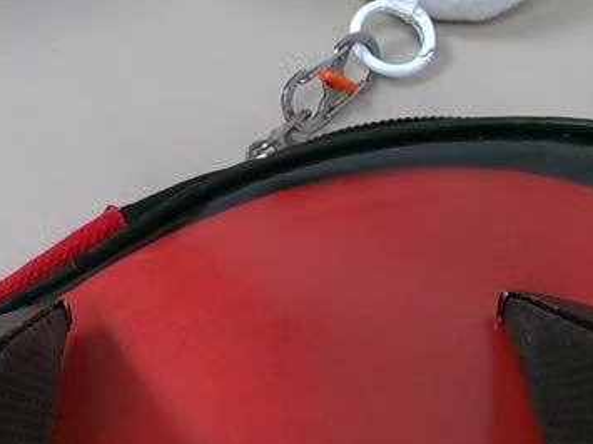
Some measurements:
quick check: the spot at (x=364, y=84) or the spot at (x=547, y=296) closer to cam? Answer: the spot at (x=547, y=296)
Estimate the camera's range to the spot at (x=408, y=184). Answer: 12.0 cm
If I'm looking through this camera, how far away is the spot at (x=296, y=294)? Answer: 10.7 cm
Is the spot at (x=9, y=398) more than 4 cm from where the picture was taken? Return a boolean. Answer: true
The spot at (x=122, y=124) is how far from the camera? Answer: 14.9 cm
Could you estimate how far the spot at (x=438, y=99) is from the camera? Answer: 15.7 cm
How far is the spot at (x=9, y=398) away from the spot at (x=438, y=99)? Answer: 11.8 cm
